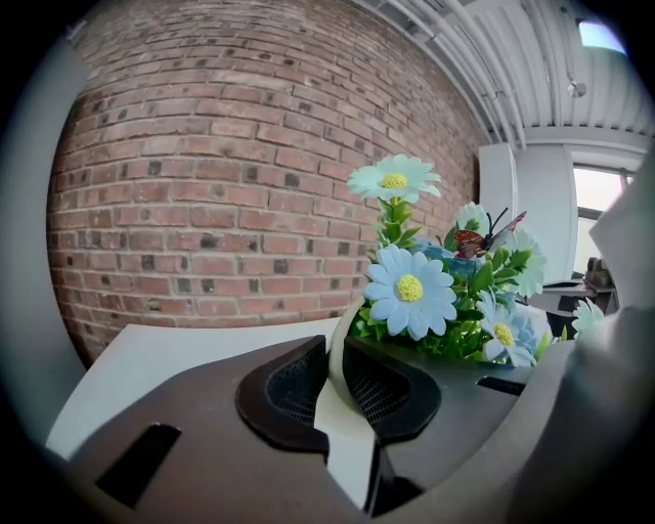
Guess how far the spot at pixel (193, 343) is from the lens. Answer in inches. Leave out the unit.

10.7

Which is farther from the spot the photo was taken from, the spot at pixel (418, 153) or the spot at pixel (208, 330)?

spot at pixel (418, 153)

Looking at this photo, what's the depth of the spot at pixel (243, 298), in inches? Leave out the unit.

15.2

